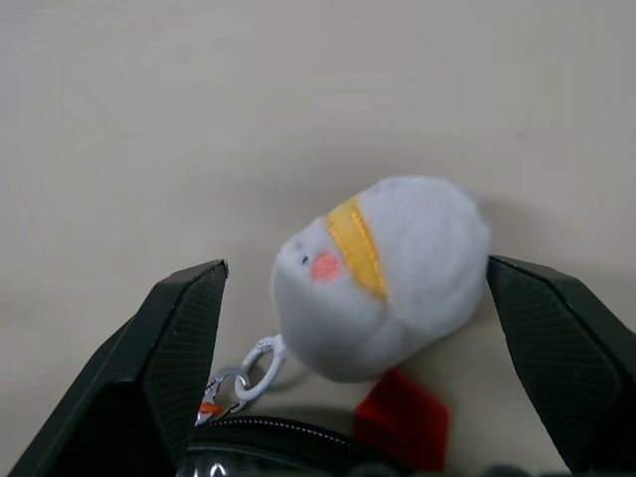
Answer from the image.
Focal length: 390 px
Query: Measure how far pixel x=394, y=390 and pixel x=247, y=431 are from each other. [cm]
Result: 4.1 cm
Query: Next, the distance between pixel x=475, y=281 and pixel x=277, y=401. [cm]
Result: 7.2 cm
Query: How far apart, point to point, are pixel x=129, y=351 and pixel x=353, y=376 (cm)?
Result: 6.1 cm
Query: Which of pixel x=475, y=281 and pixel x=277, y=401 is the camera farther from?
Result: pixel x=277, y=401
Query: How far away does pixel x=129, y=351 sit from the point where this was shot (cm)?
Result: 6.2 cm
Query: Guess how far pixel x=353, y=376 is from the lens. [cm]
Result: 10.4 cm
